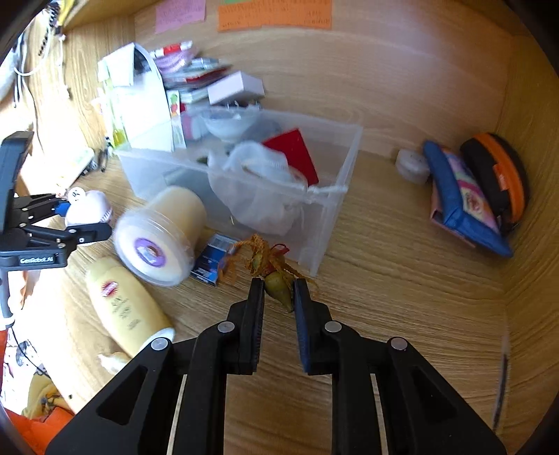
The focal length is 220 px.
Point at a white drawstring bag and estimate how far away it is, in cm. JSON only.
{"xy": [266, 210], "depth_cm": 15.6}
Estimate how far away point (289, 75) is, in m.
0.300
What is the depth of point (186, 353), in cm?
6.4
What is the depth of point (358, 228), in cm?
21.7
